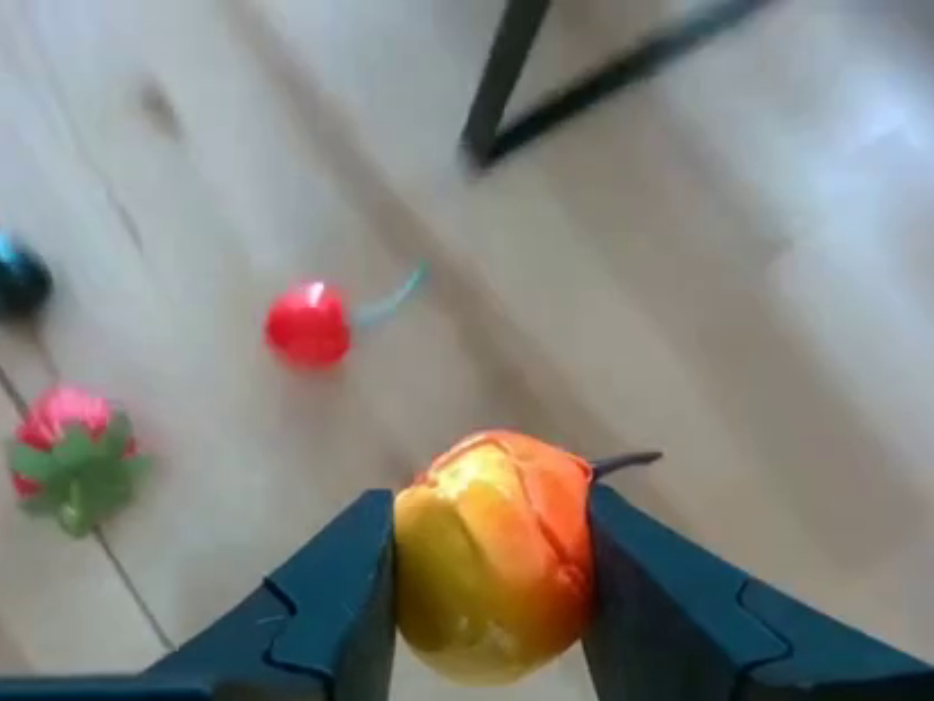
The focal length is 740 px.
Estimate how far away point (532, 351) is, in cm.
23.3
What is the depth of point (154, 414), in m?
0.216
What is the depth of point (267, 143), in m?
0.236
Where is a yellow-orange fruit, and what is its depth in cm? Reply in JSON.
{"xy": [491, 555], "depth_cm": 9.0}
